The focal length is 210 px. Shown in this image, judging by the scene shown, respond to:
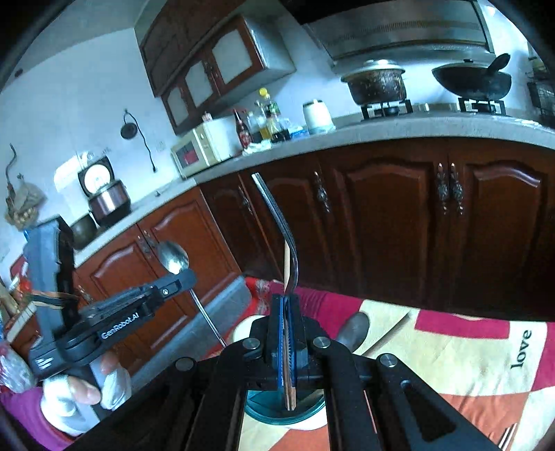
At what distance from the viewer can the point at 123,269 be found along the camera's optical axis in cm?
87.4

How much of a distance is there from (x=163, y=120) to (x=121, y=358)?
1.753 meters

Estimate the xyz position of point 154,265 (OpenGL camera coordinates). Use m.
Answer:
(-0.665, -0.099, -1.005)

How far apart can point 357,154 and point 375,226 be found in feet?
0.792

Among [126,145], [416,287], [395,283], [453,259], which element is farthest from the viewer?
[126,145]

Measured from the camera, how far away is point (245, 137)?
1.085 m

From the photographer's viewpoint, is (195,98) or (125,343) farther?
(195,98)

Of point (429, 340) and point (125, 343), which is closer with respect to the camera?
point (429, 340)

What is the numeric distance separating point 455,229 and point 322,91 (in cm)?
96.8

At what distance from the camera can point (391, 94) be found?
50.3 centimetres

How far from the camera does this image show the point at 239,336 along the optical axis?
21.7 cm

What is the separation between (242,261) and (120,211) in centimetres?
81.0

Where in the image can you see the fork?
(278, 221)

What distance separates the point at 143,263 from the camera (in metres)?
0.955

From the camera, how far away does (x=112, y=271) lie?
0.830 metres

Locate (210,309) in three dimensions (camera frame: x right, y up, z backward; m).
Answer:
(-0.447, -0.405, -1.299)

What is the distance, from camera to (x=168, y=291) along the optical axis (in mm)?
166

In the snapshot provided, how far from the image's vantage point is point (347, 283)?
0.896 m
